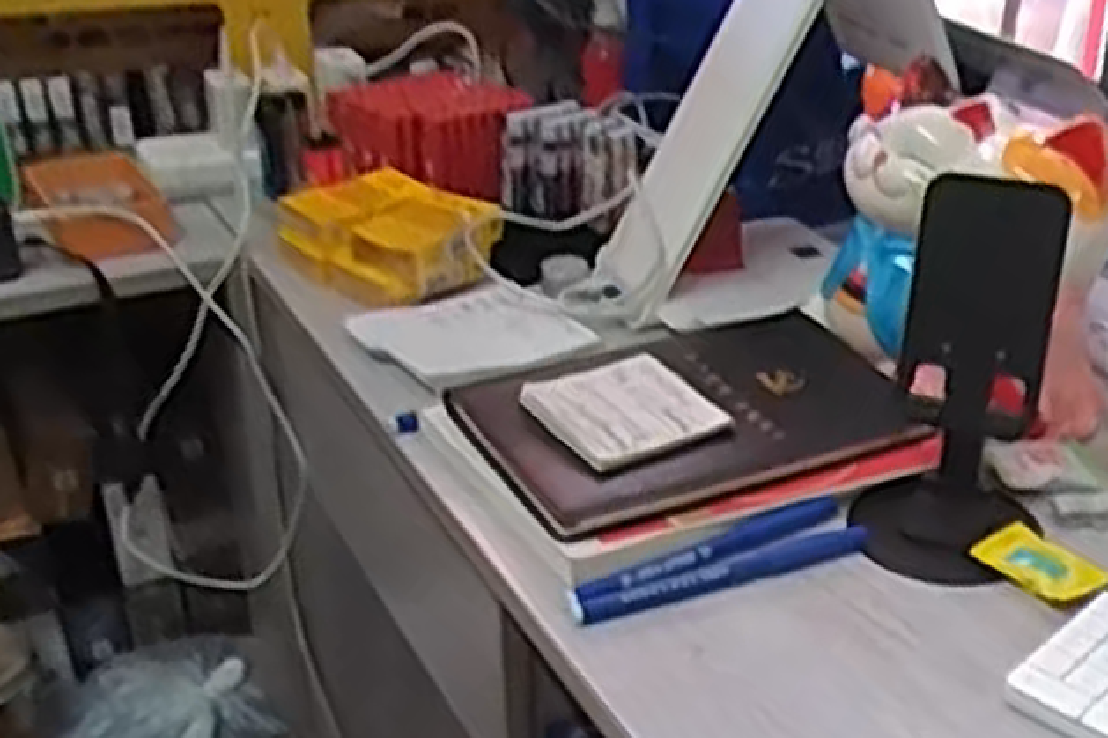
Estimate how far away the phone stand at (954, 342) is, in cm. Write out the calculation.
Edge pixels: (1025, 182), (927, 584)
Real span: about 18.3 cm
Apparent span = sqrt((1025 - 927)^2 + (584 - 182)^2) = 414 px
Focal length: about 1390 px
Depth = focal length * real span / apparent span = 1390 * 18.3 / 414 = 61.4 cm
